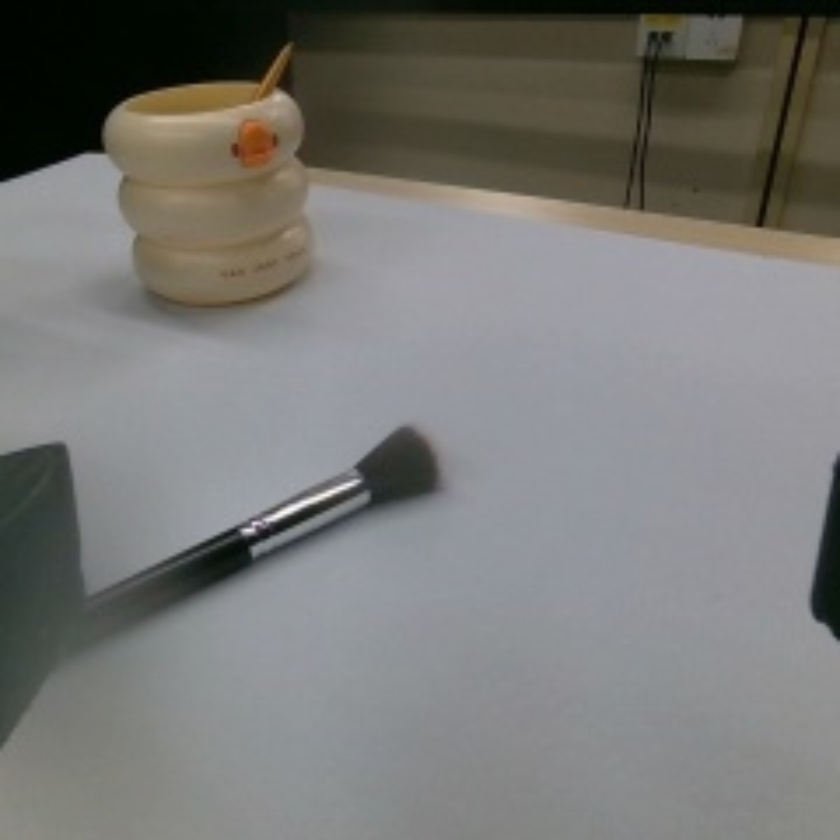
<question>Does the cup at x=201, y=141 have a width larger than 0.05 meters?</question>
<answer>yes</answer>
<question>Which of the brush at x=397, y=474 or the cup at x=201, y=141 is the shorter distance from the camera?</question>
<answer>the brush</answer>
